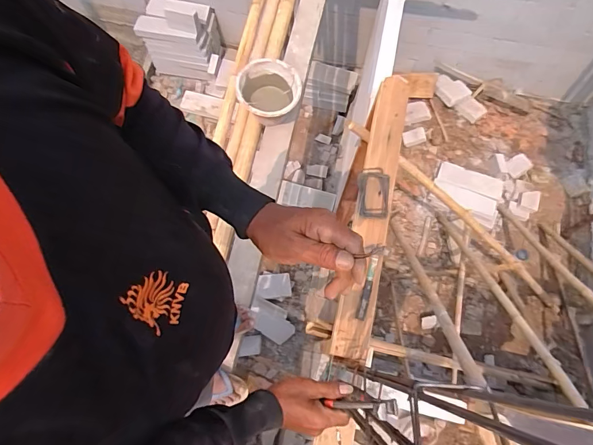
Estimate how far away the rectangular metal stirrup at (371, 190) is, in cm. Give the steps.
Edges: (374, 168), (372, 218)
Actual size ≈ 16.2 cm
Apparent size = √((374 - 372)² + (218 - 168)²) = 50 px
Focal length ≈ 380 px
Depth = focal length × actual size / apparent size = 380 × 16.2 / 50 = 123.1 cm
